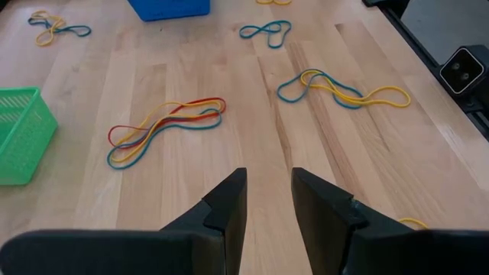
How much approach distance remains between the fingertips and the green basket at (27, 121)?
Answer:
Approximately 6.6 in.
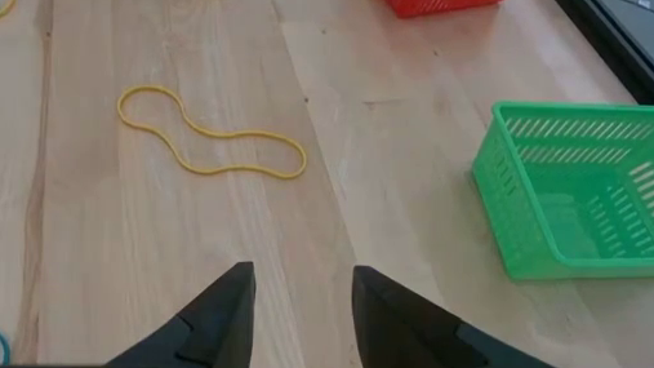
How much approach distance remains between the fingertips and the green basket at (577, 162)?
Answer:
Approximately 8.1 in.
